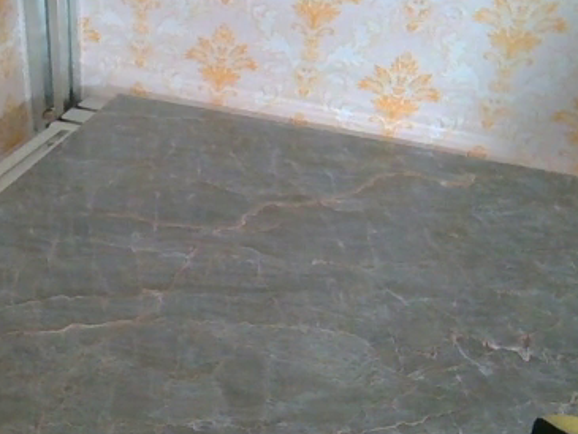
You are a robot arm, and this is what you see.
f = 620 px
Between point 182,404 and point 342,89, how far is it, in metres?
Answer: Approximately 0.320 meters.
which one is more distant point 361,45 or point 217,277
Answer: Point 361,45.
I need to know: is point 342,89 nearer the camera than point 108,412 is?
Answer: No.
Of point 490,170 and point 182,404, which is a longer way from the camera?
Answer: Point 490,170.
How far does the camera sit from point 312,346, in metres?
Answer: Approximately 0.286 meters.
